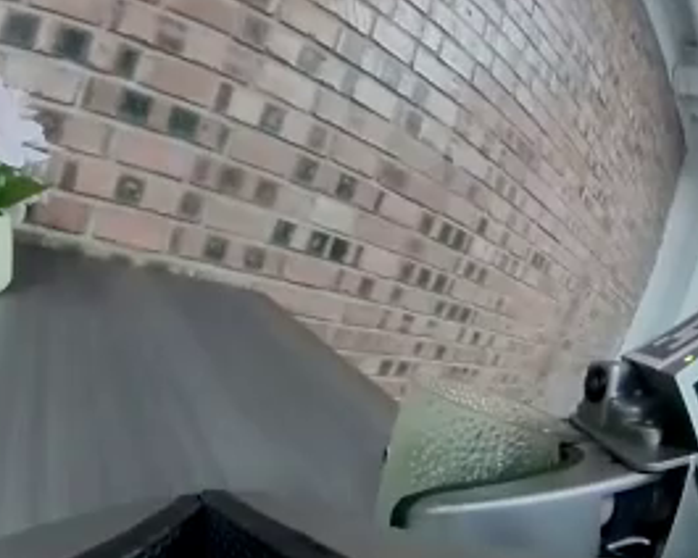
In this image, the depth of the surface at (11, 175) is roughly 10.5 inches.
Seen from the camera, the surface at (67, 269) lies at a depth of 16.5 inches.
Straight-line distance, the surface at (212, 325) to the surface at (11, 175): 11.1 inches.
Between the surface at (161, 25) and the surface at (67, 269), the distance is 15.1 inches.
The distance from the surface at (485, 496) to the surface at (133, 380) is 10.0 inches.
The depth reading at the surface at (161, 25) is 18.7 inches.
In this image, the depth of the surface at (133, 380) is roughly 10.6 inches.
